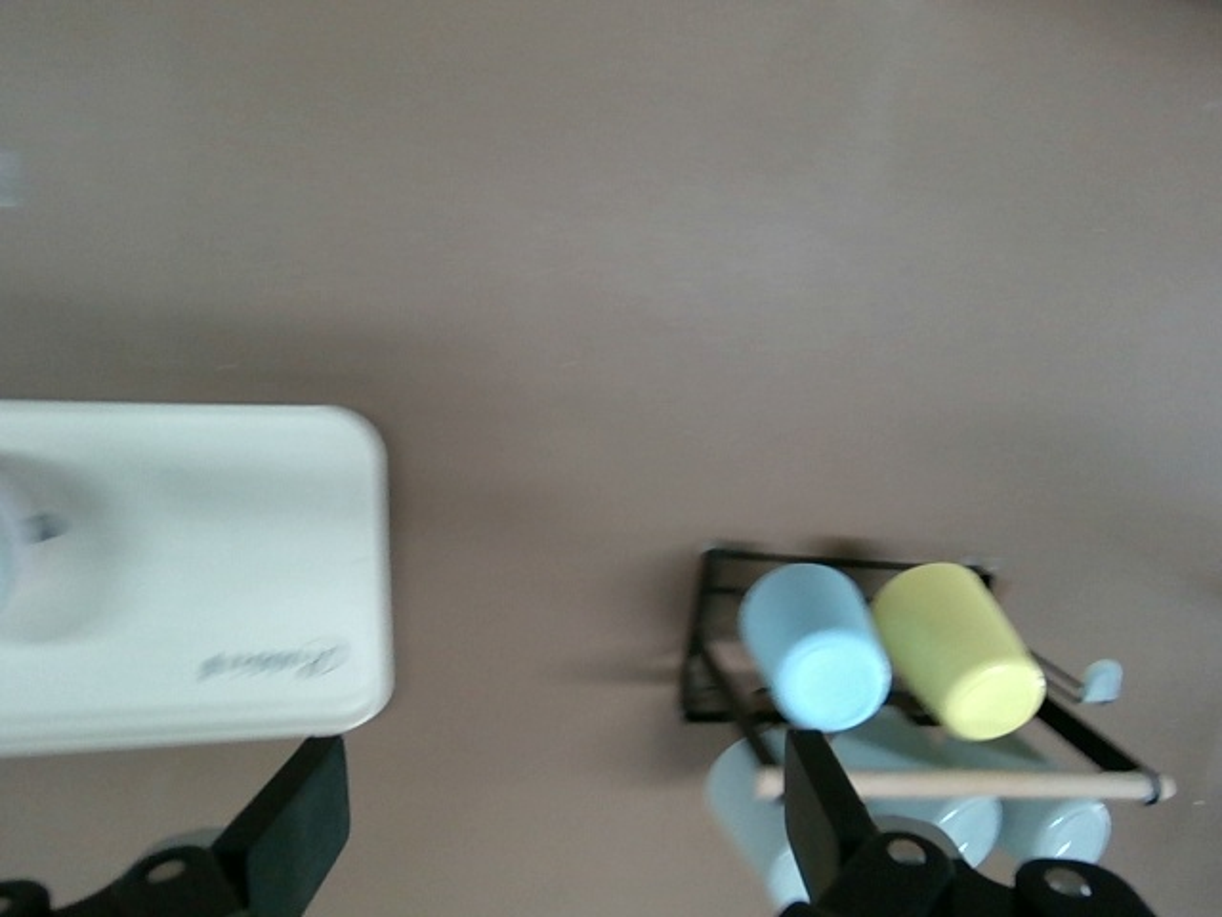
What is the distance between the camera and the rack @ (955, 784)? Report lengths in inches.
15.0 in.

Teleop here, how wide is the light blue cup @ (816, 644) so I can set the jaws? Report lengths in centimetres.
6.8 cm.

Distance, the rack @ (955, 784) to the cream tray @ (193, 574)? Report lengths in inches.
18.1 in.

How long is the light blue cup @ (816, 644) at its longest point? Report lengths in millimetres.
99 mm.

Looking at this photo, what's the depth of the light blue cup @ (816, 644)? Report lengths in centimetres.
38.0 cm.

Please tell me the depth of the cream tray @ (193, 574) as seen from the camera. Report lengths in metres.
0.462 m.

